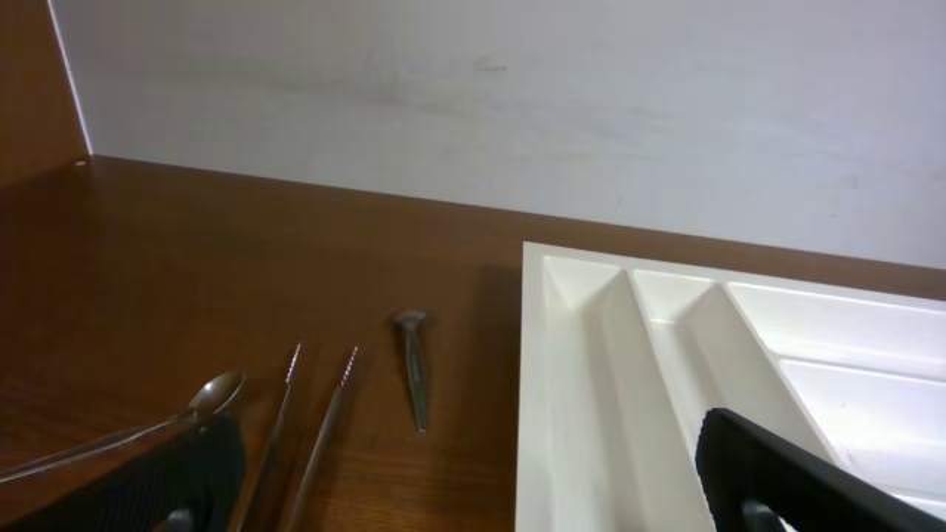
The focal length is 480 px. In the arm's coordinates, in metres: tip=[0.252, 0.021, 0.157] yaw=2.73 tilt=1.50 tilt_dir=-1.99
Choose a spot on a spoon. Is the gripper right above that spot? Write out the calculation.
Spoon: pixel (218, 392)
Going straight down, the gripper lands: below the image
Offset right in the image ≈ -0.148 m
Offset up in the image ≈ 0.159 m
Image right, in the arm's axes = (cos(yaw), sin(yaw)) = (cos(2.73), sin(2.73)) = (-0.916, 0.400)
Image up, in the arm's axes = (-sin(yaw), cos(yaw)) = (-0.400, -0.916)
Move = offset right · image right + offset up · image up = -0.148 · (-0.916, 0.400) + 0.159 · (-0.400, -0.916) = (0.072, -0.205) m
Goal = tip + move = (0.252, 0.021) + (0.072, -0.205) = (0.324, -0.184) m
Length of the move = √(0.072² + (-0.205)²) = 0.217 m
Lined up (within 0.02 m)? 0.217 ≥ 0.02, so no
